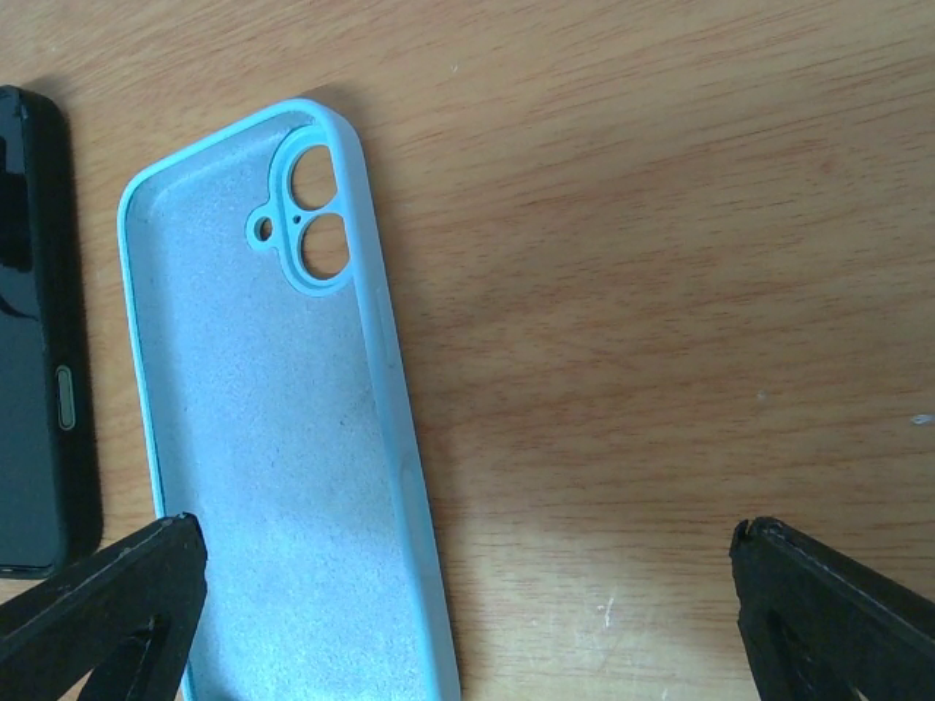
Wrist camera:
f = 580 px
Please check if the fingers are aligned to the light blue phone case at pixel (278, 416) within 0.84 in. No
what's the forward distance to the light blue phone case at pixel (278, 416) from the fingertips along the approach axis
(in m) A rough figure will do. ~0.05 m
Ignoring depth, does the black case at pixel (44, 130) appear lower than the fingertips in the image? No
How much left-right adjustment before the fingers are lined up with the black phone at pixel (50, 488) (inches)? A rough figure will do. Left 5 in
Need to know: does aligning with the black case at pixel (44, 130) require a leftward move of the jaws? Yes
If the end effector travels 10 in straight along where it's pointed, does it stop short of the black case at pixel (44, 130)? No
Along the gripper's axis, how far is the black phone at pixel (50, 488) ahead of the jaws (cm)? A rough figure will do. ~6 cm
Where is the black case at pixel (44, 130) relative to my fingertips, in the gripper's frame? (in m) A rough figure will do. Left 0.13 m, then up 0.06 m, then forward 0.11 m
